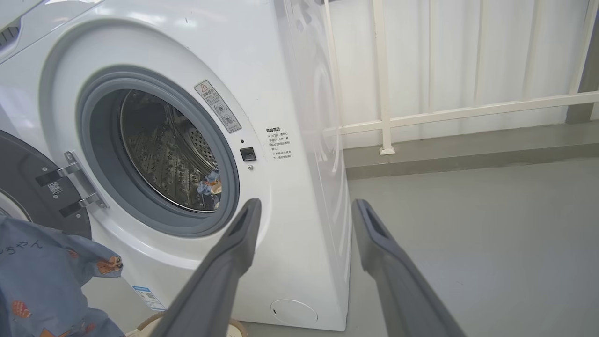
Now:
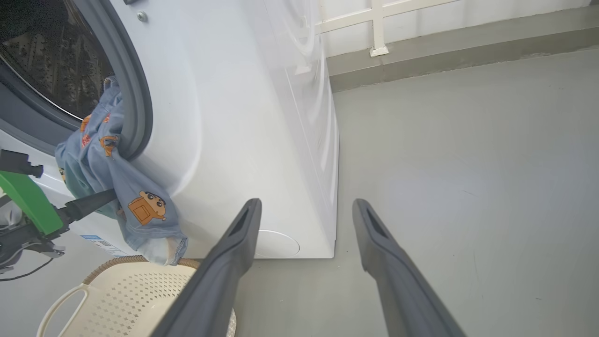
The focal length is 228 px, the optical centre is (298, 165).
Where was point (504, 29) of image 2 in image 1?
[491, 141]
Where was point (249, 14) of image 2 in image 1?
[311, 177]
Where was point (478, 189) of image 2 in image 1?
[467, 281]
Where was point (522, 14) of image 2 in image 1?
[507, 128]
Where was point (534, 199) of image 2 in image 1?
[513, 293]
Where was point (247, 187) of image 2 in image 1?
[287, 265]
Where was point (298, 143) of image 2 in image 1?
[327, 239]
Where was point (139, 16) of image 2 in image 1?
[249, 167]
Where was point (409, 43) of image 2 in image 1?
[412, 145]
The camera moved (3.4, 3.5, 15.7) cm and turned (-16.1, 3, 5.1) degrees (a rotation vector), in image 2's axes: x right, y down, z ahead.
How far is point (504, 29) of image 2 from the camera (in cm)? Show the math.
In image 1: (491, 141)
Lens distortion: too large to triangulate
Depth ~ 74.0 cm
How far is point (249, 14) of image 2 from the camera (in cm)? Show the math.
In image 1: (311, 177)
Lens distortion: small
Without the rotation = (311, 177) rotated by (16.1, -3, -5.1) degrees = (297, 111)
Parallax in y = 111 - 14 = 97 px
Pixels from centre = 111 - 165 = -54 px
Depth = (focal length * move down - pixels from centre * move ahead) / parallax = (228 * 3.5 - (-54) * 15.7) / 97 = (798 - (-847.8)) / 97 = 1645.8 / 97 = 17.0 cm
